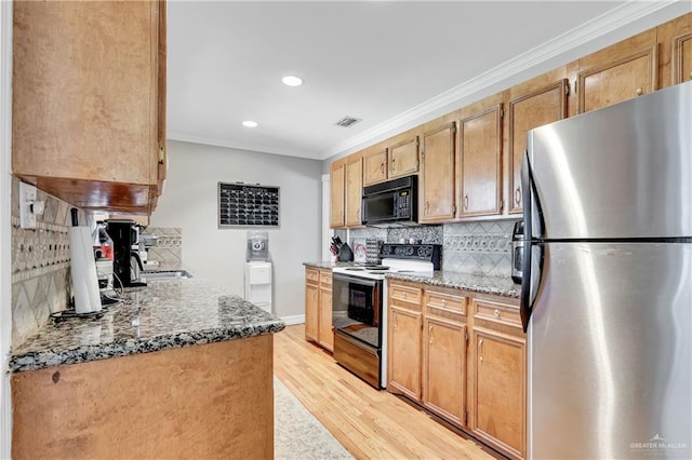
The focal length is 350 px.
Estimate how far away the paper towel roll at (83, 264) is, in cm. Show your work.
Edges: (77, 226), (88, 313)
Actual span: about 28.8 cm
Span in pixels = sqrt((88 - 77)^2 + (313 - 226)^2) = 88 px
Distance from the camera = focal length * actual span / span in pixels = 350 * 28.8 / 88 = 114.5 cm
